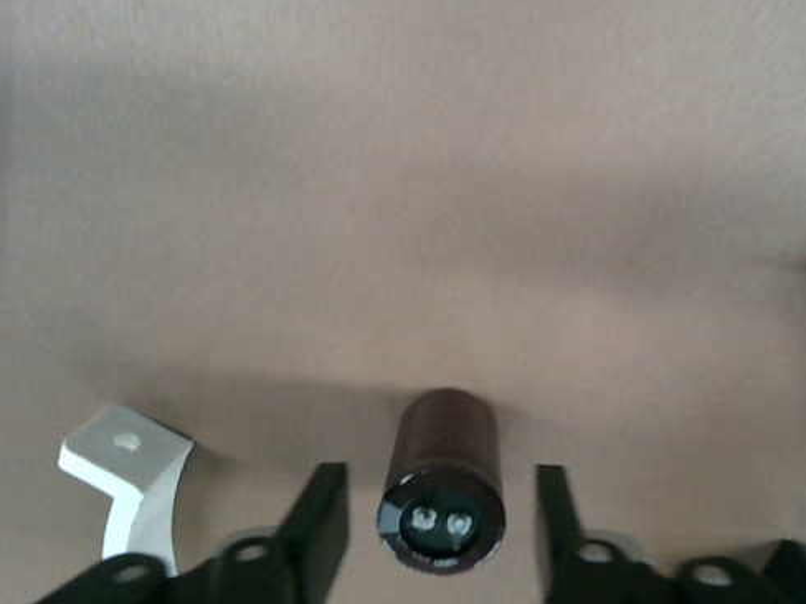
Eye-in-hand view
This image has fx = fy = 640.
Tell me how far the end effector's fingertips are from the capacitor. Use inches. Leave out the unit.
0.7
